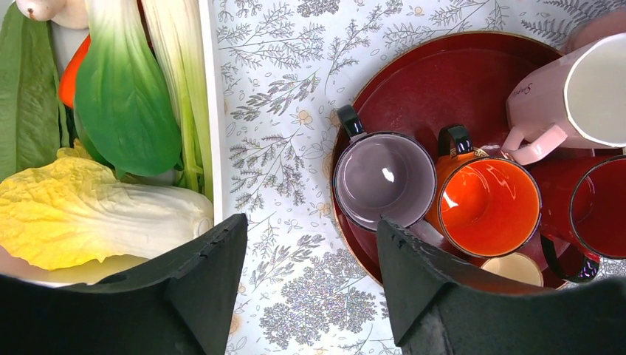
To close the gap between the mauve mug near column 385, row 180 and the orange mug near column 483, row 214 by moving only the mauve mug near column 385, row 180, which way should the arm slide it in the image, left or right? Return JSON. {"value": "right"}
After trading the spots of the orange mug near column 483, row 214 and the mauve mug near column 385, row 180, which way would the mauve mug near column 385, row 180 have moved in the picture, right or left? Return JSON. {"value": "right"}
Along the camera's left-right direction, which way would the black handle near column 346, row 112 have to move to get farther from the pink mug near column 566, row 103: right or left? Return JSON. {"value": "left"}
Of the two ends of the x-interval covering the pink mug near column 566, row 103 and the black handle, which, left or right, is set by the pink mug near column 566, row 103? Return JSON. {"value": "right"}
